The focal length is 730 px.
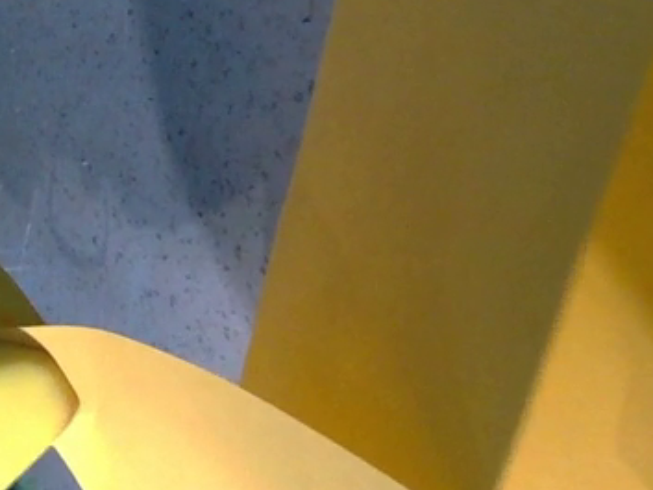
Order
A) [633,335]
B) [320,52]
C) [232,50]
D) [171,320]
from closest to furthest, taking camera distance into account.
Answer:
[633,335] → [320,52] → [232,50] → [171,320]

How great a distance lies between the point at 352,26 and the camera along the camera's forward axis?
14.7 cm

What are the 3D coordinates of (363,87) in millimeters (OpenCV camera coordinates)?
(7, -31, 146)

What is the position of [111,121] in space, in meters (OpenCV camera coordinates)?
(-0.078, -0.045, 0.261)

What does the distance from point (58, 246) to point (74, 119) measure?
2.55 inches

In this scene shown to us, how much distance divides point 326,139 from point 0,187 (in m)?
0.32

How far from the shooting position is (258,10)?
178 millimetres

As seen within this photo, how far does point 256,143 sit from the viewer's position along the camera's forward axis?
183mm

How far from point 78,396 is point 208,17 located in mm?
118

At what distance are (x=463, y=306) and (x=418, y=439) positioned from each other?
2.9cm

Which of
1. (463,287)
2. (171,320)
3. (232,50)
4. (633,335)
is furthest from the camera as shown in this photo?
(171,320)

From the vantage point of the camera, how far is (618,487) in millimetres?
107

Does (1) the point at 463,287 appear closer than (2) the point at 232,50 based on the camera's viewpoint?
Yes

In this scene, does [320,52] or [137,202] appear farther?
[137,202]

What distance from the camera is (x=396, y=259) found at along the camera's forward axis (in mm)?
140

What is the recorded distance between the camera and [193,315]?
0.719 feet

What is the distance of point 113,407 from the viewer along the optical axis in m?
0.12

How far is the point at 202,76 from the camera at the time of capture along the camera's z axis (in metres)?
0.20

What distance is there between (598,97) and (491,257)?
30 millimetres

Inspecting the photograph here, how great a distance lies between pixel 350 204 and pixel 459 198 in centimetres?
3.0

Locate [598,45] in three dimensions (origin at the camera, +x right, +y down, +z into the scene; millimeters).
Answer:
(38, -28, 105)

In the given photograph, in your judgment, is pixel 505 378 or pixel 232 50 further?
pixel 232 50

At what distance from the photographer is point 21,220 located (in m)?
0.38
